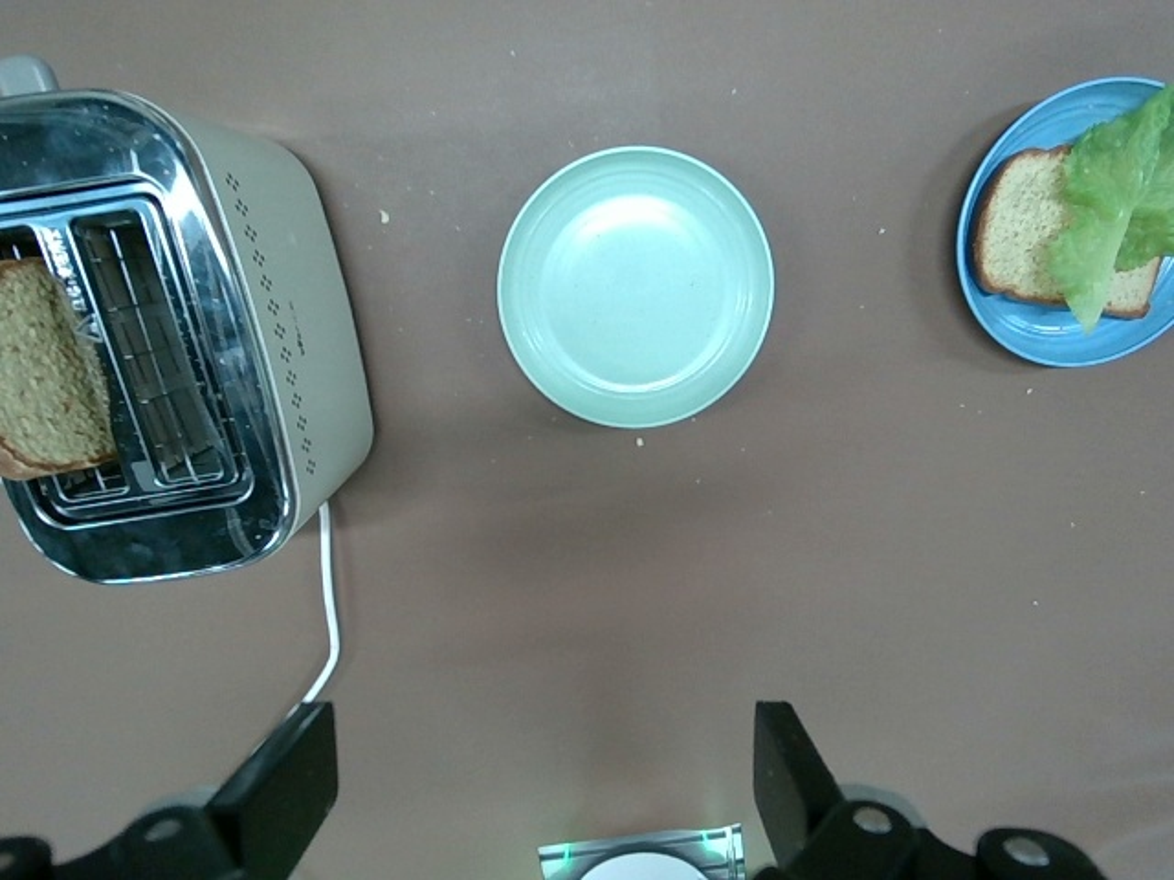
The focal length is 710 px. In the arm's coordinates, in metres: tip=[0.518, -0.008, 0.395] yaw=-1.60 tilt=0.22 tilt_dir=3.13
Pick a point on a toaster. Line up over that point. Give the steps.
Toaster: at (180, 233)
Where the gripper would land: (576, 372)
Error right in the image: about -0.187 m
Error up in the image: about 0.108 m
Image right, in the arm's axes = (cos(yaw), sin(yaw)) = (cos(-1.60), sin(-1.60)) = (-0.029, -1.000)
Image up, in the arm's axes = (-sin(yaw), cos(yaw)) = (1.000, -0.029)
Move = error right * image right + error up * image up = -0.187 * (-0.029, -1.000) + 0.108 * (1.000, -0.029) = (0.113, 0.184) m
Goal = tip + move = (0.518, -0.008) + (0.113, 0.184) = (0.631, 0.176) m
Length of the move = sqrt(0.113^2 + 0.184^2) = 0.216 m
Lined up to begin with (within 0.02 m)? 0.216 >= 0.02, so no
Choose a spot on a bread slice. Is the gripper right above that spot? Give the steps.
Bread slice: at (55, 398)
Where the gripper would land: (576, 372)
Error right in the image: about -0.262 m
Error up in the image: about 0.028 m (as if seen from straight overhead; perspective puts the point's pixel below the landing spot)
Image right, in the arm's axes = (cos(yaw), sin(yaw)) = (cos(-1.60), sin(-1.60)) = (-0.029, -1.000)
Image up, in the arm's axes = (-sin(yaw), cos(yaw)) = (1.000, -0.029)
Move = error right * image right + error up * image up = -0.262 * (-0.029, -1.000) + 0.028 * (1.000, -0.029) = (0.036, 0.261) m
Goal = tip + move = (0.518, -0.008) + (0.036, 0.261) = (0.554, 0.253) m
Length of the move = sqrt(0.036^2 + 0.261^2) = 0.263 m
Lined up (within 0.02 m)? 0.263 >= 0.02, so no
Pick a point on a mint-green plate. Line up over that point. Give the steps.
Mint-green plate: at (637, 274)
Where the gripper would land: (576, 372)
Error right in the image: about 0.046 m
Error up in the image: about 0.072 m
Image right, in the arm's axes = (cos(yaw), sin(yaw)) = (cos(-1.60), sin(-1.60)) = (-0.029, -1.000)
Image up, in the arm's axes = (-sin(yaw), cos(yaw)) = (1.000, -0.029)
Move = error right * image right + error up * image up = 0.046 * (-0.029, -1.000) + 0.072 * (1.000, -0.029) = (0.071, -0.048) m
Goal = tip + move = (0.518, -0.008) + (0.071, -0.048) = (0.589, -0.056) m
Length of the move = sqrt(0.071^2 + (-0.048)^2) = 0.086 m
Lined up to begin with (within 0.02 m)? 0.086 >= 0.02, so no
